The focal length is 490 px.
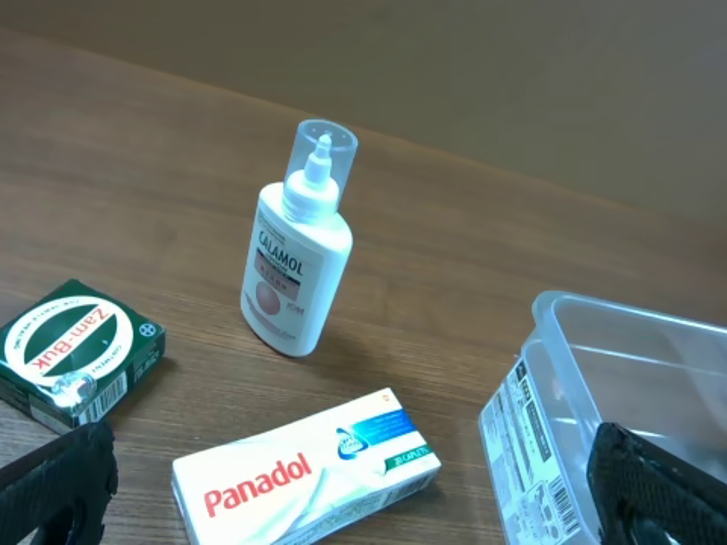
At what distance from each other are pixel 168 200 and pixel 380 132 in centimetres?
30.7

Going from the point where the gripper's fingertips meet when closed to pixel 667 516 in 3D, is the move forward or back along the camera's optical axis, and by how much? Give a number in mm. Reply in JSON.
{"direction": "back", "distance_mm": 22}

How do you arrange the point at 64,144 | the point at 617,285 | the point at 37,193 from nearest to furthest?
1. the point at 37,193
2. the point at 64,144
3. the point at 617,285

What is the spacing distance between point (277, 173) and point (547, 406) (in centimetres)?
32.7

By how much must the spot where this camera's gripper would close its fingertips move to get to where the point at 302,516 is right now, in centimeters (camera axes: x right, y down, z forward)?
(-2.4, 6.9, 11.1)

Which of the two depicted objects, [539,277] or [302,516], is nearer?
[302,516]

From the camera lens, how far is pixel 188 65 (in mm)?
559

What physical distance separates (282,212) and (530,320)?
251 millimetres

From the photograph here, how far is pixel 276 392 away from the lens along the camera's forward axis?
282 mm

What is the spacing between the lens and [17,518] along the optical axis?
0.068m

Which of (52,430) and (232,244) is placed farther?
(232,244)

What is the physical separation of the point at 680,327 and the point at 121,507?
28.2 cm

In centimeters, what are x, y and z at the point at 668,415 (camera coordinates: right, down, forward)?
(19.2, 9.0, 31.0)

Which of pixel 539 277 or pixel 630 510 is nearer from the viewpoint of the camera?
pixel 630 510

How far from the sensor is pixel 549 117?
597 millimetres

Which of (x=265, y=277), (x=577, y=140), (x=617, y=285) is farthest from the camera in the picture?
(x=577, y=140)

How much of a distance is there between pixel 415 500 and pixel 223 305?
0.167 meters

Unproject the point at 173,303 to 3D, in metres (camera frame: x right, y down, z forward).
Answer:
(-0.120, 0.020, 0.310)

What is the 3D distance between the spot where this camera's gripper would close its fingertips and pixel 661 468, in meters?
0.052

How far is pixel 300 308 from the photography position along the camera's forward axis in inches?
10.86

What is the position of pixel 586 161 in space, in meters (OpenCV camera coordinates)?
(0.288, -0.144, 0.635)

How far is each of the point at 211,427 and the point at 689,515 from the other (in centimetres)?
22.9

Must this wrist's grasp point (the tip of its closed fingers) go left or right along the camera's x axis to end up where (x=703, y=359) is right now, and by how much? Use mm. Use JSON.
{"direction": "right", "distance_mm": 189}

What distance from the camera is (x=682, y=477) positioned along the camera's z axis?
0.233ft

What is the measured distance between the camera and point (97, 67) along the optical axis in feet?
1.717

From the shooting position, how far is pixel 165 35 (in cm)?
53.7

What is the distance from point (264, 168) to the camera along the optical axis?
46.7cm
